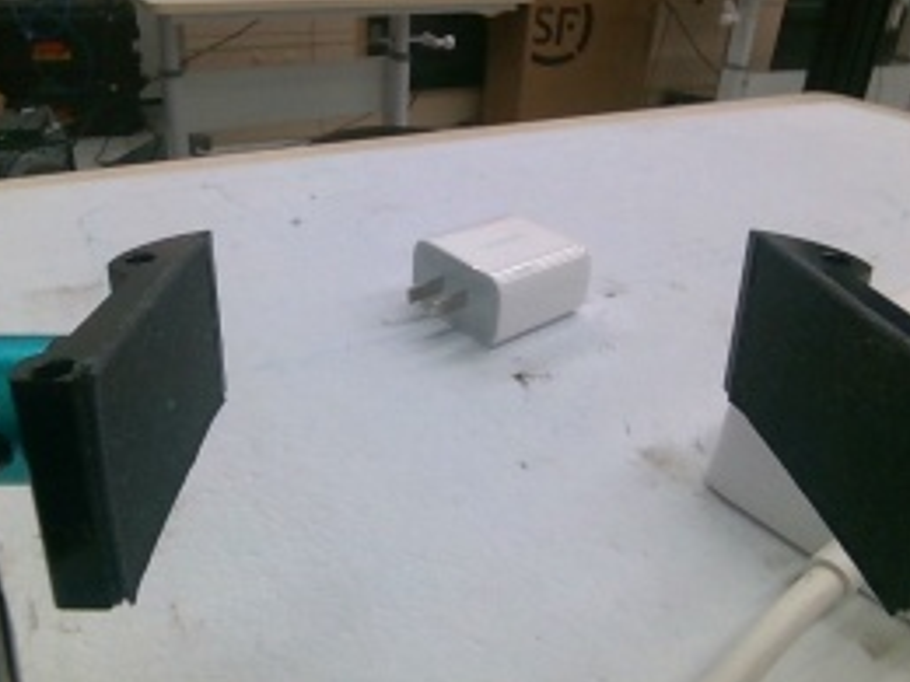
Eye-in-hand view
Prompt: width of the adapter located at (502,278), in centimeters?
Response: That'd be about 6.1 centimeters.

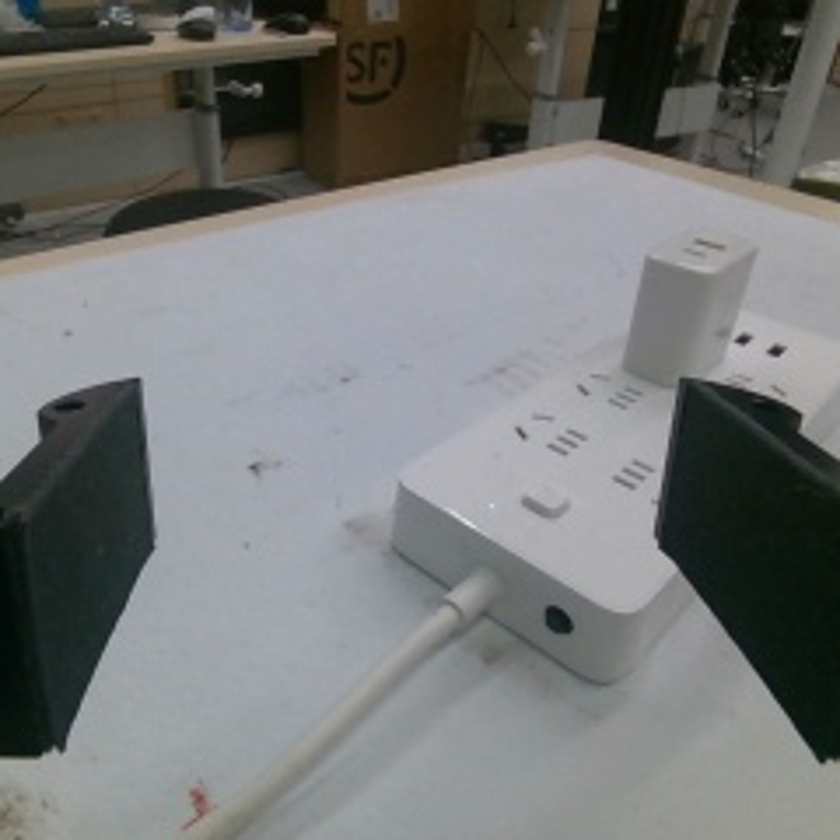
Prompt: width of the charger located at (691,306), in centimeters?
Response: That'd be about 3.9 centimeters.

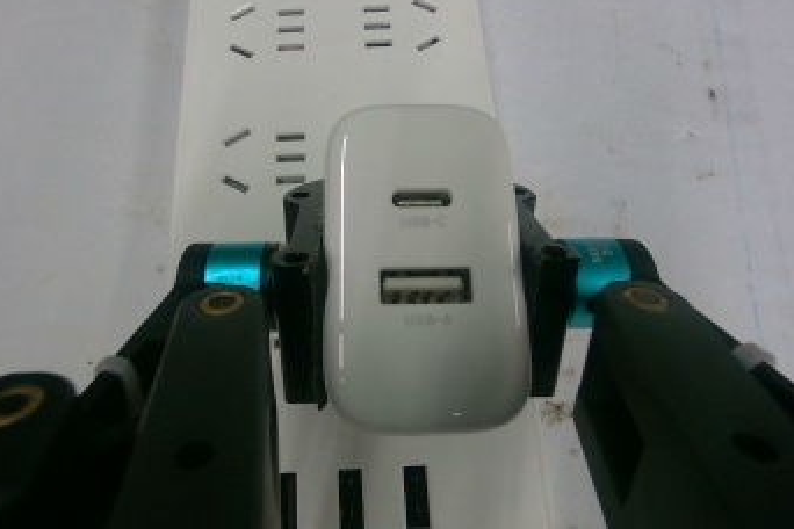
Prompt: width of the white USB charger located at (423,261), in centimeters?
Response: That'd be about 3.2 centimeters.

